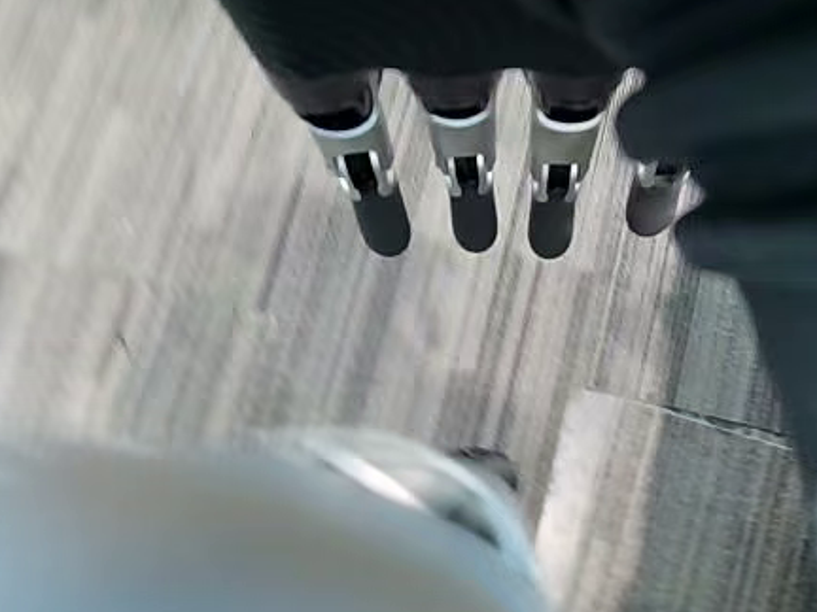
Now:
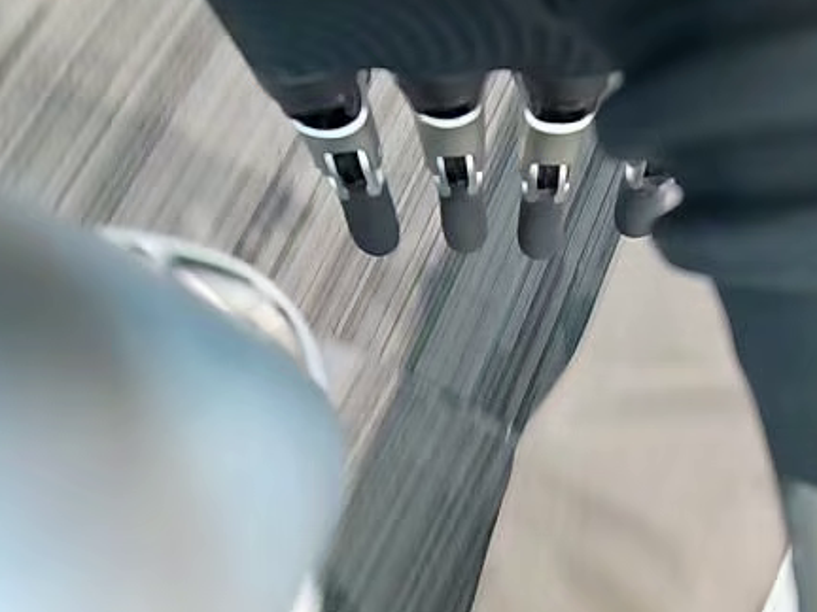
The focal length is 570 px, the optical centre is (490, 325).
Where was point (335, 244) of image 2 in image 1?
[570, 296]
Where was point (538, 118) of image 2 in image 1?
on the gripper
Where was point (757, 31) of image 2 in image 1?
on the gripper
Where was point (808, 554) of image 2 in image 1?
on the gripper
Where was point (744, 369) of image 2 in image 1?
on the gripper
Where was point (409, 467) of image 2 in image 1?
[695, 504]
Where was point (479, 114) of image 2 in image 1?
on the gripper
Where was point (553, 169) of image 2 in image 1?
on the gripper
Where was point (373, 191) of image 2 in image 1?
on the gripper
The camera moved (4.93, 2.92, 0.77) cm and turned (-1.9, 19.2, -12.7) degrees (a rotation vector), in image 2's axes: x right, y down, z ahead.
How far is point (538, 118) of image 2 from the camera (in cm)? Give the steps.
Match in image 1: it moves with the camera, so can't triangulate
Depth by eye: about 13.2 cm
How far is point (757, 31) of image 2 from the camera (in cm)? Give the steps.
Match in image 1: it moves with the camera, so can't triangulate
Depth by eye: about 4.9 cm
